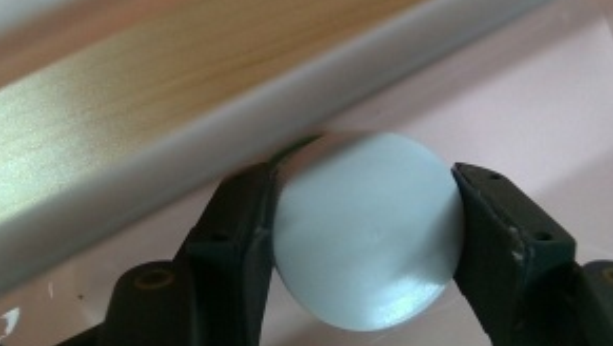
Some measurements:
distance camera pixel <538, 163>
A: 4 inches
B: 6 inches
B

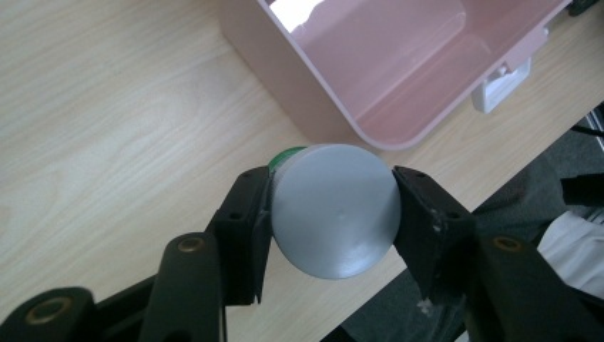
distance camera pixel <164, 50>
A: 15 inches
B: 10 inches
B

